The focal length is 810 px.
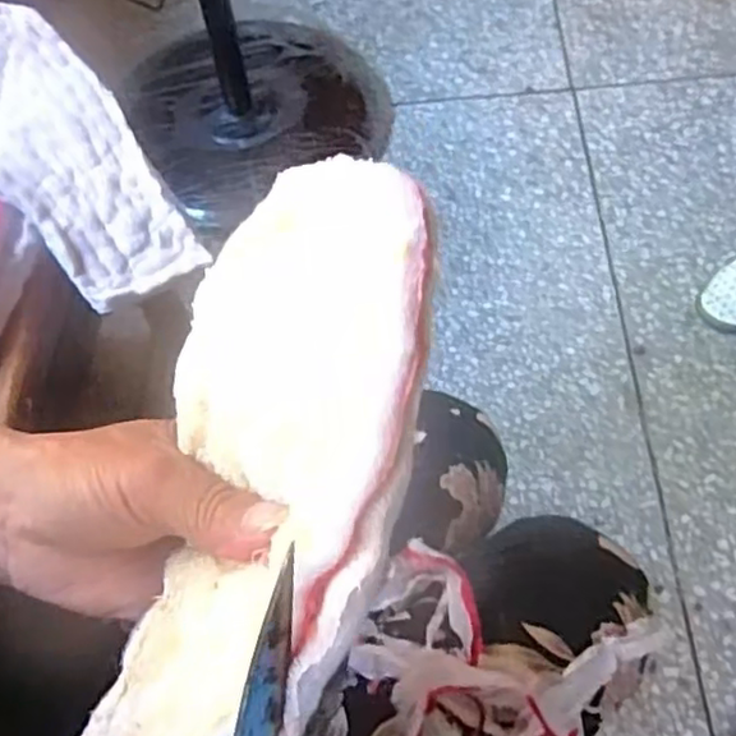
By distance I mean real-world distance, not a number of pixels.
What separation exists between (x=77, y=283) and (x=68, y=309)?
42 millimetres

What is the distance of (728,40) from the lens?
1.218m

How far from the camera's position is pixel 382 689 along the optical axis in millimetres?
398

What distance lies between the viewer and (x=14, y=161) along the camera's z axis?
0.645 meters

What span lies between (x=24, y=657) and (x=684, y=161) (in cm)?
102.5

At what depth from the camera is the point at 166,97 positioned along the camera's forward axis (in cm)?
126.5

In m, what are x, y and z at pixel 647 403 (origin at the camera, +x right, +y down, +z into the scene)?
(0.325, 0.043, 0.950)

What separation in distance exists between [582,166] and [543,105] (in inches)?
4.79

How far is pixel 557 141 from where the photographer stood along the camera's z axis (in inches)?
44.68

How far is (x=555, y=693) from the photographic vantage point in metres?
0.371

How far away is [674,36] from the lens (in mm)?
1231

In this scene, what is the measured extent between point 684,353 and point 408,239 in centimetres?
82.2

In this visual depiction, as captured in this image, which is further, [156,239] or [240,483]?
[156,239]

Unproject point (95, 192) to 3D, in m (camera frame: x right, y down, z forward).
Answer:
(-0.225, -0.143, 0.668)

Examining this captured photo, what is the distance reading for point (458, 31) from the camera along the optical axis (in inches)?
49.80

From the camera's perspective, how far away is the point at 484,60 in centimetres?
122.8

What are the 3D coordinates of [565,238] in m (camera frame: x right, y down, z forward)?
(0.253, -0.165, 1.058)

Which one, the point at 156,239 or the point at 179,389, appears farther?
the point at 156,239

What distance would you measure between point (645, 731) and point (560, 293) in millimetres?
513

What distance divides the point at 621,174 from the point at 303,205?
93.4 cm
